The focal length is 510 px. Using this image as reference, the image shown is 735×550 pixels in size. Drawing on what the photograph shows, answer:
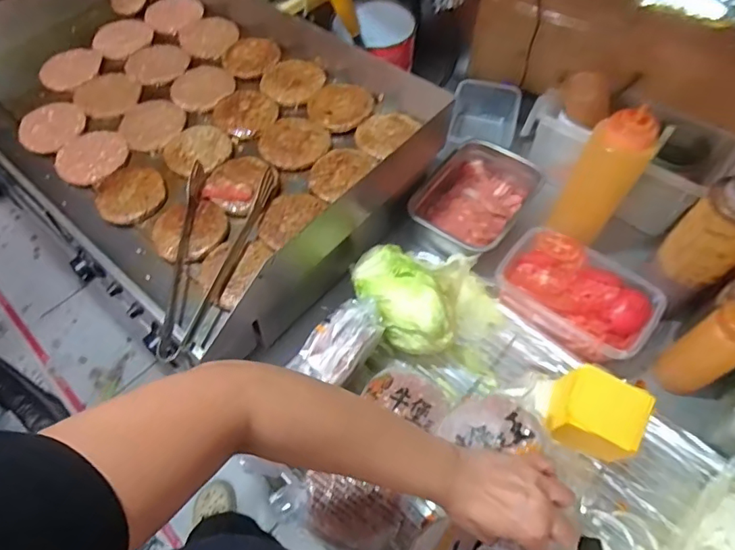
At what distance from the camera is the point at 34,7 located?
81.9 centimetres

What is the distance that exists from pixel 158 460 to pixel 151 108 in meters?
0.660

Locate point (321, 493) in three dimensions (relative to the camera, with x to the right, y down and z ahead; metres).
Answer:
(-0.052, 0.241, 0.560)

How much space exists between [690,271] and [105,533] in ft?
2.312

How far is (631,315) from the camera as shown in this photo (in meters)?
0.704

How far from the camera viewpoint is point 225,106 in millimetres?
748

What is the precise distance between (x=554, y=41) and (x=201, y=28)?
23.33 inches

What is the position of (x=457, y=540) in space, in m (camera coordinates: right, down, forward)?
(0.090, 0.276, 0.546)

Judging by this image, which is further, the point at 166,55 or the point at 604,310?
the point at 166,55

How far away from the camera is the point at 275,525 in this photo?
4.078 feet

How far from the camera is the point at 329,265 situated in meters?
0.730

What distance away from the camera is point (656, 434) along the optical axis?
69.8cm

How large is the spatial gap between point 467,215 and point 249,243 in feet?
1.210

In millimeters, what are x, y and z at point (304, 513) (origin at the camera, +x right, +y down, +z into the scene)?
(-73, 267, 567)

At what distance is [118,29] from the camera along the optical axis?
2.731 feet

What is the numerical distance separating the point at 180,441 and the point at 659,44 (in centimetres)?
89.9

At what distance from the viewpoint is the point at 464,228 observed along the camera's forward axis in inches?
32.14

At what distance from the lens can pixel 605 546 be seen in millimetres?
625

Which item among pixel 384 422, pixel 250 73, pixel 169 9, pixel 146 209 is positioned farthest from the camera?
pixel 169 9

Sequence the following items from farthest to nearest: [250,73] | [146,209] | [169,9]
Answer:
[169,9] → [250,73] → [146,209]

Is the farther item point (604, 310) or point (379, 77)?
point (379, 77)

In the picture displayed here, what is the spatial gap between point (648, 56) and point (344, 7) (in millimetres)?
480

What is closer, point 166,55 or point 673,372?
point 673,372
